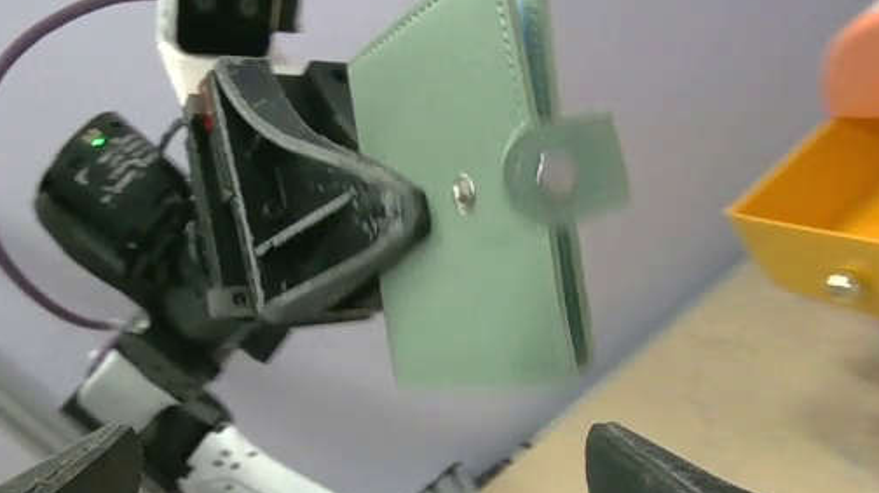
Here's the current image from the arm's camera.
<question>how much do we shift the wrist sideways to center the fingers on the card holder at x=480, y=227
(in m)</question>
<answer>For the fingers to line up with the card holder at x=480, y=227, the hand should shift 0.030 metres to the right.</answer>
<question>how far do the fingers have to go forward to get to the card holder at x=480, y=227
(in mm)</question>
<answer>The remaining forward travel before the fingers are even with the card holder at x=480, y=227 is 64 millimetres.</answer>
